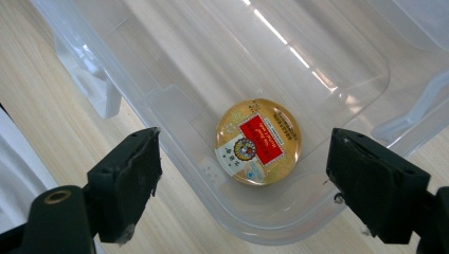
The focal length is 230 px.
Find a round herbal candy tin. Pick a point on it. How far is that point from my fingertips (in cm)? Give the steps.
Where the fingertips would meet: at (242, 144), depth ≈ 11.2 cm
Round herbal candy tin: at (257, 142), depth ≈ 17.9 cm
Forward = object depth − fingertip depth = 17.9 − 11.2 = 6.7 cm
Right of the fingertips ≈ 1.8 cm
Down from the fingertips ≈ 0.3 cm
Straight-line distance = √(forward² + right² + down²) = √(6.7² + 1.8² + 0.3²) = 6.9 cm
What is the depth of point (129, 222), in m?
0.071
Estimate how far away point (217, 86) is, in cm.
21.6
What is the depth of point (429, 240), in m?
0.060
